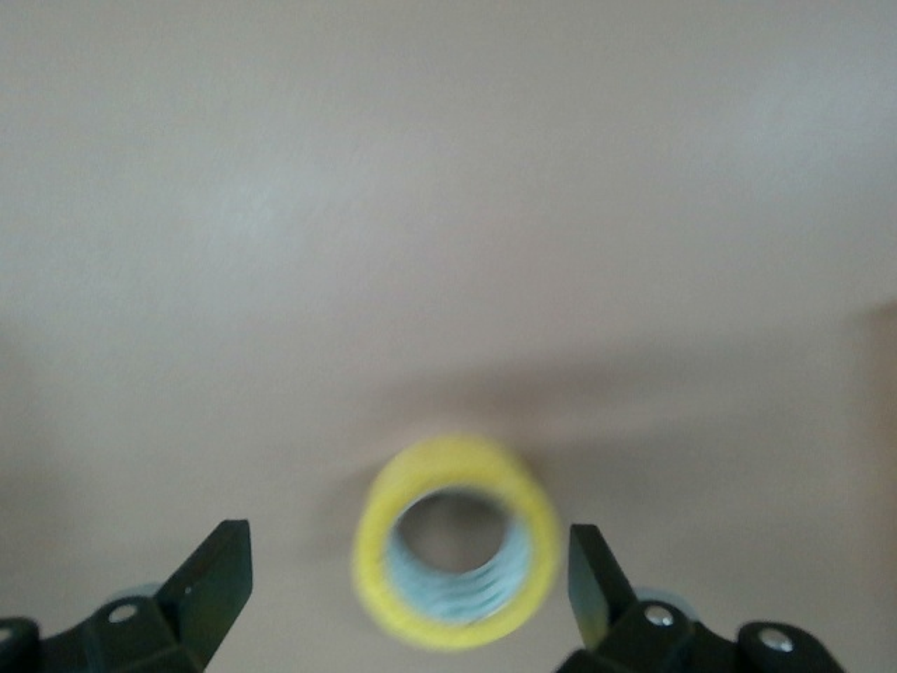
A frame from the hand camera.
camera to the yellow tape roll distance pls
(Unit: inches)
I'd say 11.9 in.
